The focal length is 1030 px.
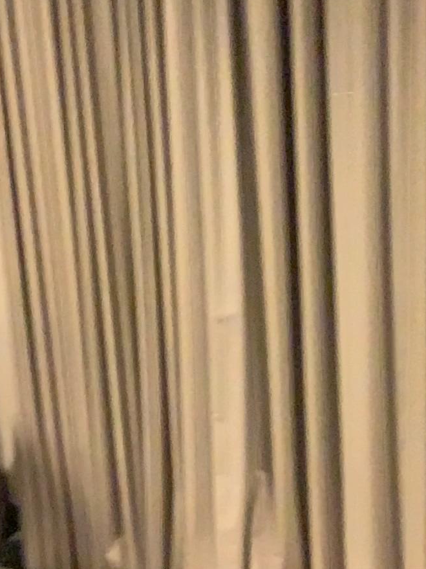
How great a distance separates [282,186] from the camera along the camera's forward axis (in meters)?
2.51

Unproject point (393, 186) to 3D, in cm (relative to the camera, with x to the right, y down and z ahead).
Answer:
(43, -24, 244)

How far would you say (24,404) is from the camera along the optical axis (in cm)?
296

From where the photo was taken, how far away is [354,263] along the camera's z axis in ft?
8.25

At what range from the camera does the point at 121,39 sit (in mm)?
2596

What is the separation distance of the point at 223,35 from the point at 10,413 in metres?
1.26

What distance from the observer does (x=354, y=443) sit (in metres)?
2.61

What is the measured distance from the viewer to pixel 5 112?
109 inches

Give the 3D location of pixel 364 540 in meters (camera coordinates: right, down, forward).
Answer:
(0.40, 0.67, 2.66)

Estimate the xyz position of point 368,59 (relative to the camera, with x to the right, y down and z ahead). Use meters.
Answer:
(0.36, -0.52, 2.38)

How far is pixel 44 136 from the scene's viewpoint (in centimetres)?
272

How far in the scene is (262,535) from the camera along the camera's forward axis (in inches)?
108

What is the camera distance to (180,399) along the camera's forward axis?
267 centimetres
